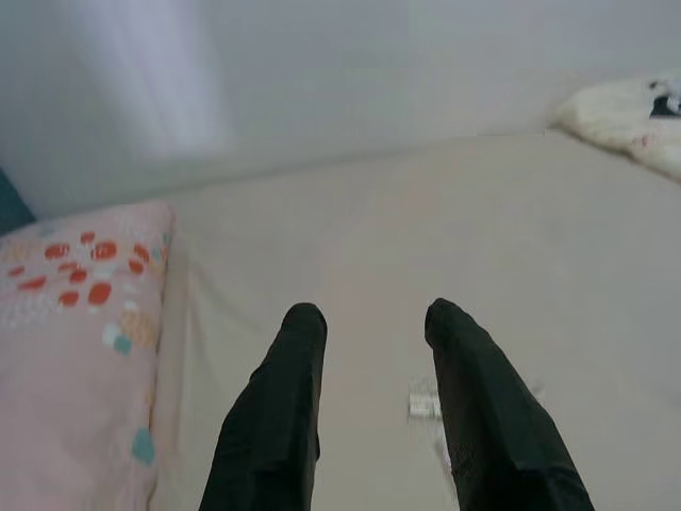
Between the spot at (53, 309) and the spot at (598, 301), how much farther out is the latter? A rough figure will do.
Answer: 8 centimetres
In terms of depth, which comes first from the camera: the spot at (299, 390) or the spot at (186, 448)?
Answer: the spot at (299, 390)
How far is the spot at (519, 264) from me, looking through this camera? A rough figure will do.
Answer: 69 centimetres
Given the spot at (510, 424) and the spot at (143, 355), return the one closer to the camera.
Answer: the spot at (510, 424)
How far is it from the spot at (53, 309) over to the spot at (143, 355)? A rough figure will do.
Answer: 12 centimetres
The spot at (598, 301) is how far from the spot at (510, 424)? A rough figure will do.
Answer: 64 centimetres
